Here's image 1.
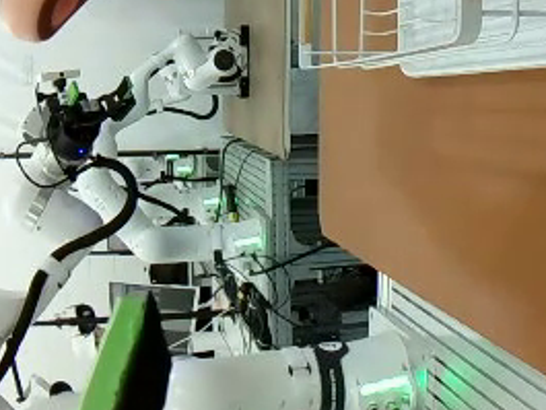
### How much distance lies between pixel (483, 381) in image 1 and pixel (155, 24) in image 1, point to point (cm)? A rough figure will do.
272 cm

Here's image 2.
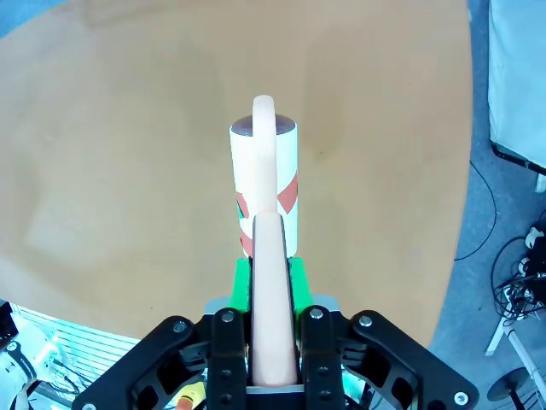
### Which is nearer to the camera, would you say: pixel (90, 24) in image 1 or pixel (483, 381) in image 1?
pixel (483, 381) in image 1

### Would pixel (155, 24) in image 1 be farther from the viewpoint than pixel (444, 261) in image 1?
yes

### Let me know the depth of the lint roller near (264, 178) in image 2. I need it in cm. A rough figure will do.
18 cm

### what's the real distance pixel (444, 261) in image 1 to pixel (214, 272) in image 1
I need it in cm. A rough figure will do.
224 cm

